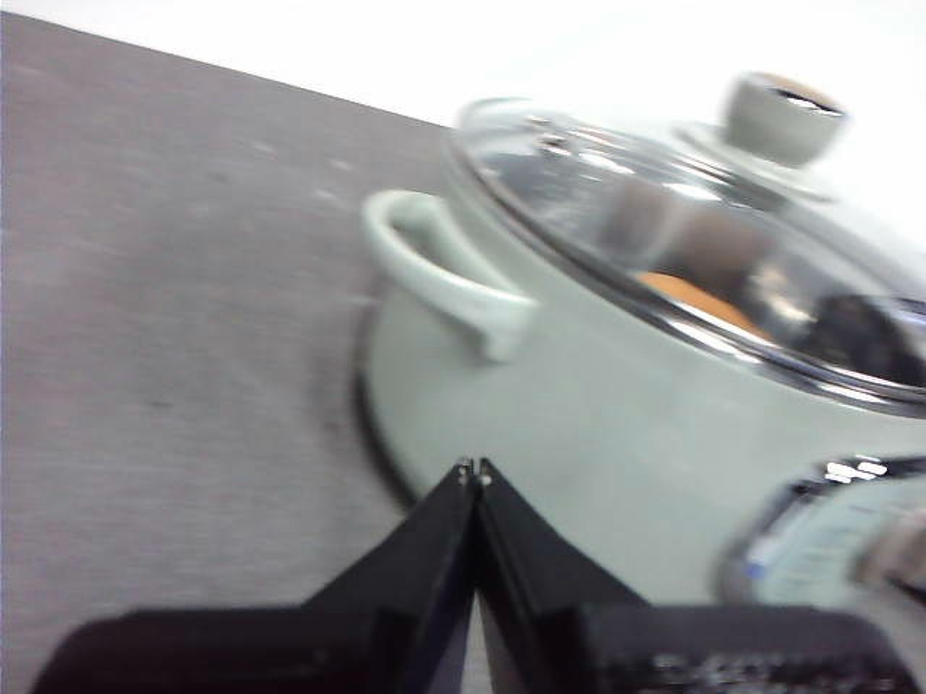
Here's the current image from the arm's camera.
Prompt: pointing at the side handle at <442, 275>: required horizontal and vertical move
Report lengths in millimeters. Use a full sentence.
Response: To point right at the side handle at <442, 275>, I need to shift 10 millimetres left and 20 millimetres up.

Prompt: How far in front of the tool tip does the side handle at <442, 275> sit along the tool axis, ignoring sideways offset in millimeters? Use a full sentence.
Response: In the gripper's forward direction, the gap from the tips to the side handle at <442, 275> measures 91 millimetres.

